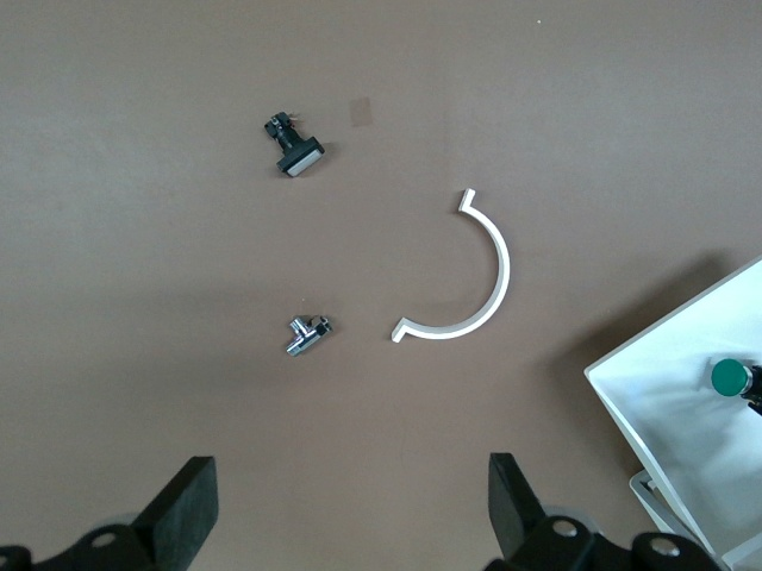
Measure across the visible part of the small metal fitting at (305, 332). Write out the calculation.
Real size ≈ 3.9 cm
Edge pixels: (294, 316), (313, 344)
Size in pixels = √((313 - 294)² + (344 - 316)²) = 34 px
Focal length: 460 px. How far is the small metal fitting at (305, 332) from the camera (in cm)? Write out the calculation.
Depth = focal length · real size / size in pixels = 460 · 3.9 / 34 = 52.8 cm
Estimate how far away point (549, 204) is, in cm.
52.7
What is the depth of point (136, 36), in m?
0.491
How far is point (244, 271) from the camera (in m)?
0.538
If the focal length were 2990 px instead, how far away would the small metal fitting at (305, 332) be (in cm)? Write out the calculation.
Depth = focal length · real size / size in pixels = 2990 · 3.9 / 34 = 343.0 cm
